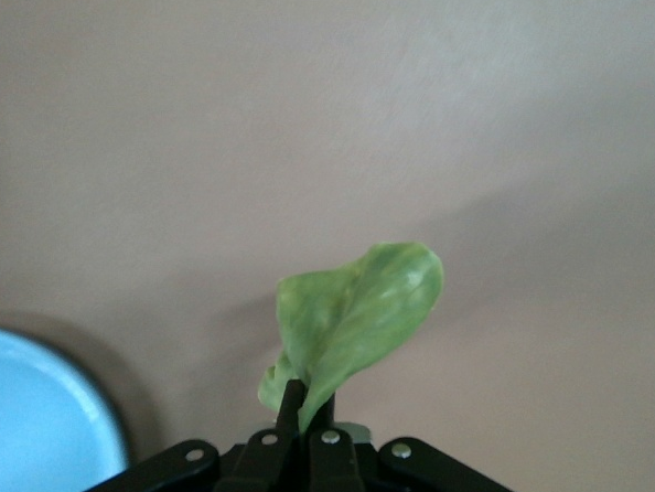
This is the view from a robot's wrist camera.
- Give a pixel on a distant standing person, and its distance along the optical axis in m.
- I don't see any distant standing person in this image.
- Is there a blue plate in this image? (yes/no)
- yes
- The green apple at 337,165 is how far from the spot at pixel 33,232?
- This image doesn't seem to have a green apple in it.
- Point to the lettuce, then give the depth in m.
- 352,316, 0.145 m
